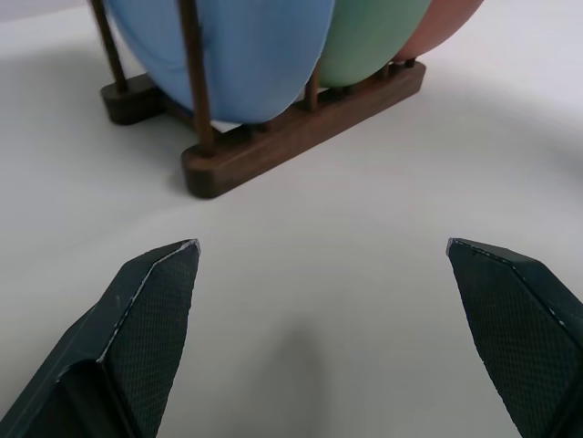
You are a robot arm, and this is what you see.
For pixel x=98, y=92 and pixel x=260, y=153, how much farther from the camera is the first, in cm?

7.1

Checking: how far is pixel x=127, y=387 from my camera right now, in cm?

6.1

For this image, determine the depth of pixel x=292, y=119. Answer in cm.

22.2

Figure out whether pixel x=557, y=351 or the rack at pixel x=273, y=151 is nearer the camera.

pixel x=557, y=351

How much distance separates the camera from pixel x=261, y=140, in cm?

20.6

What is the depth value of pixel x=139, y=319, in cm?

6.6

